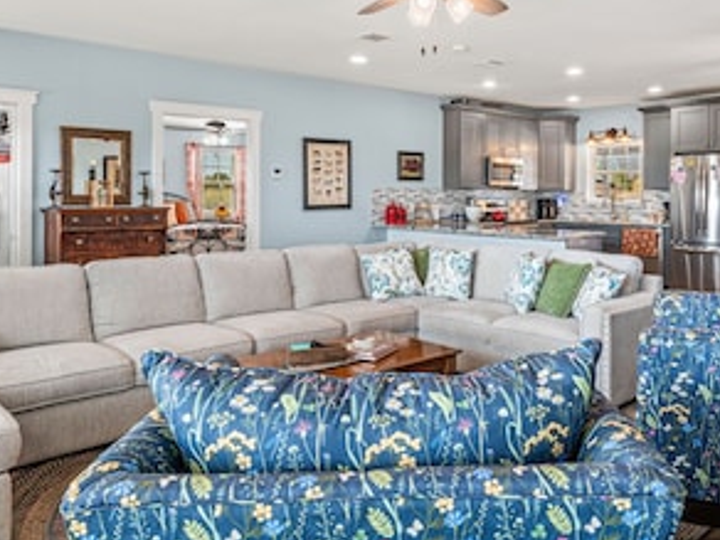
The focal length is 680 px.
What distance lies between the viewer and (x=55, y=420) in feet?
11.4

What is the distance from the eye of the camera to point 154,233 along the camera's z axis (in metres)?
6.16

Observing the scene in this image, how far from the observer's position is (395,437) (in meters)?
1.34

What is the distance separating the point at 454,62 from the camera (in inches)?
248

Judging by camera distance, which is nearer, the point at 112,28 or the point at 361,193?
the point at 112,28

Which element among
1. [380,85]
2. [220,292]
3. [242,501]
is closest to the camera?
[242,501]

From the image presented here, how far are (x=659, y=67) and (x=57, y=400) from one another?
5748mm

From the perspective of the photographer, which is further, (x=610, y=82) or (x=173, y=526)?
(x=610, y=82)

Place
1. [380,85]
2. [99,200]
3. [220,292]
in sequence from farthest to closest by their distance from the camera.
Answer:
[380,85] → [99,200] → [220,292]

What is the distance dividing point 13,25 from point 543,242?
179 inches

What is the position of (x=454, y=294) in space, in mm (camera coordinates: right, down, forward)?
(750, 165, 5199)

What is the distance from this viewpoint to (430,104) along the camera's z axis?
8.42m

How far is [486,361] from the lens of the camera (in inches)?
177

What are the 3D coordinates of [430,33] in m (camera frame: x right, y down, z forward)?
(0.57, -1.91, 5.19)

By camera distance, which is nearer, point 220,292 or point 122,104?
point 220,292

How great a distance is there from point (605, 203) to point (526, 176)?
127cm

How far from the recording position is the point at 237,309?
186 inches

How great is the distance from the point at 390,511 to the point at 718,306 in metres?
2.23

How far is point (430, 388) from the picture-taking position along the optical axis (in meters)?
1.40

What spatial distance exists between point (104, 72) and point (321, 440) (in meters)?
5.54

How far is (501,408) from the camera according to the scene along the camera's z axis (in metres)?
1.36

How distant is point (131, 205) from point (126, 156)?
1.49 feet

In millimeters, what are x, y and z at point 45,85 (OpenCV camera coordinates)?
(-2553, -1558, 5736)
